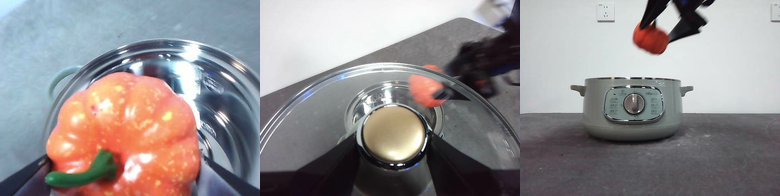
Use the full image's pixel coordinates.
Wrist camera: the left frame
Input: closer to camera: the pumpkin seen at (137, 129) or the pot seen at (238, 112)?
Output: That's the pumpkin.
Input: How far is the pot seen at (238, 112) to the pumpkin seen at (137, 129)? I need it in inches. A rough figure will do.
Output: About 8 inches apart.
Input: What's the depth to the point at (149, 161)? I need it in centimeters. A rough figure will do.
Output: I'd estimate 12 centimeters.
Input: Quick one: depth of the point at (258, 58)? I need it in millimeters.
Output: Its depth is about 457 millimeters.
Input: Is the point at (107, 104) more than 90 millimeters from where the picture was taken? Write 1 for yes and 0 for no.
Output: 1
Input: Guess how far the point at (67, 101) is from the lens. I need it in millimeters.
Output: The depth is 136 millimeters.
